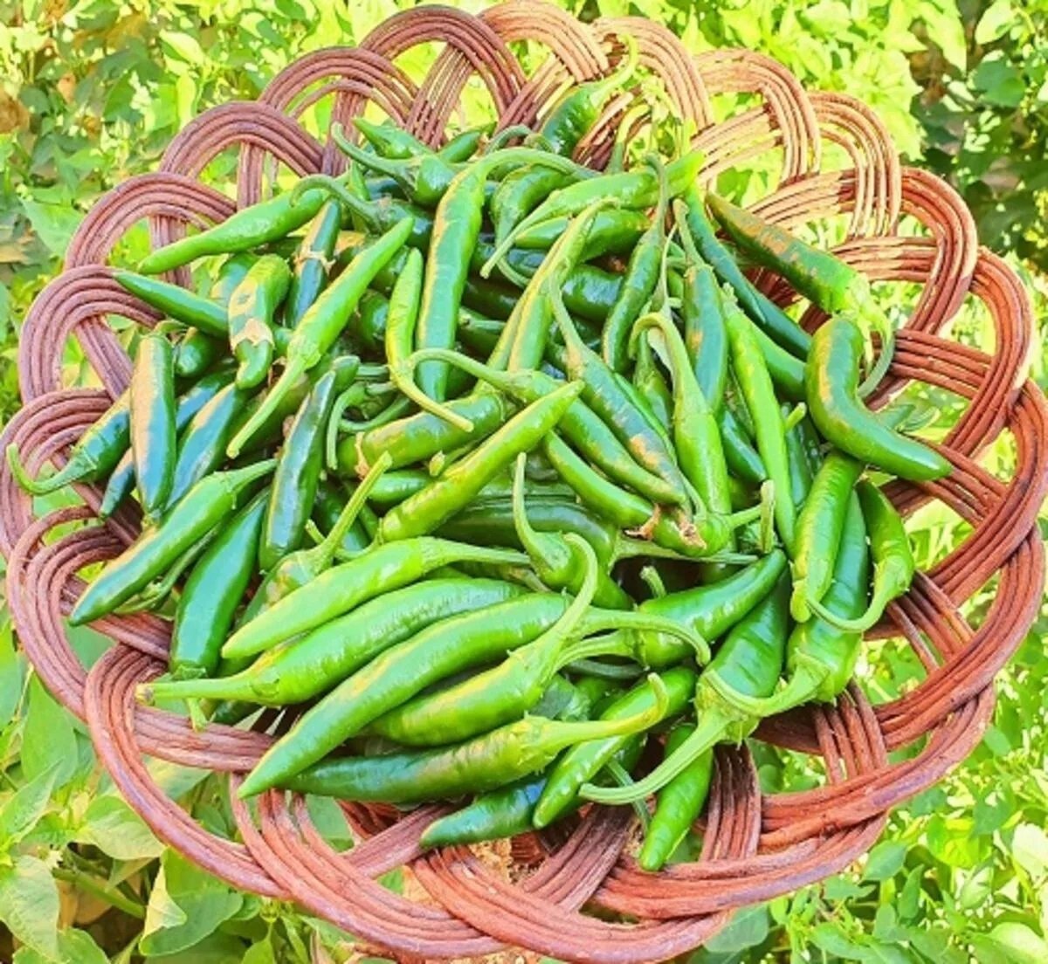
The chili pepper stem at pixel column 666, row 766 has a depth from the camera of 56.2 cm.
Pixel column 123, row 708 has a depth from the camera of 58.1 cm.
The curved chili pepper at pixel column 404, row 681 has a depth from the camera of 57.2 cm.
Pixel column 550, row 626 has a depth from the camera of 58.1 cm.
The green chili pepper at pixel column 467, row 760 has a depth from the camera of 56.2 cm.
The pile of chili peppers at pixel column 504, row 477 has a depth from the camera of 63.5 cm.
